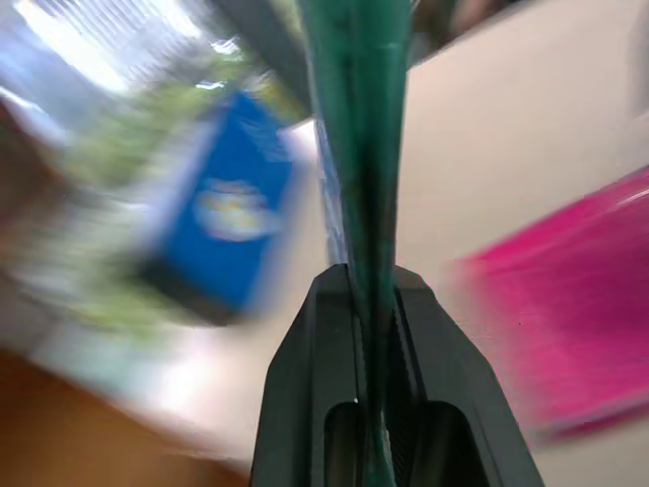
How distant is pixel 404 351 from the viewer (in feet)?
0.214

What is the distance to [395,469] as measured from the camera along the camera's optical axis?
73 mm

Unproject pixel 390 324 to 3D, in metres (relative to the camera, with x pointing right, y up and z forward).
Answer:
(0.012, -0.014, 0.072)

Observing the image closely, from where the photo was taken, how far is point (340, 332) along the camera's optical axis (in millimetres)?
67

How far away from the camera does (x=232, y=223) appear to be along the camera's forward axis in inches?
20.02

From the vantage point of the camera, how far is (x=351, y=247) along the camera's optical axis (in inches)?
2.71

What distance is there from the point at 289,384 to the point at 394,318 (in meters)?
0.022

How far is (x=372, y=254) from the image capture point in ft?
0.221

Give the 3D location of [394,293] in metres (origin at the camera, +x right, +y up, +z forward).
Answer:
(0.013, -0.009, 0.074)

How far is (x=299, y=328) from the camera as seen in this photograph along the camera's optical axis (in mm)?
71

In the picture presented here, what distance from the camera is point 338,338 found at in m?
0.066

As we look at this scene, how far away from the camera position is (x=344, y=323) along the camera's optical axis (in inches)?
2.69

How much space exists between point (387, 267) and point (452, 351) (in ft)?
0.057

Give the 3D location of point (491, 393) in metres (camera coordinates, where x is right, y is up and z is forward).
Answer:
(0.026, -0.023, 0.062)
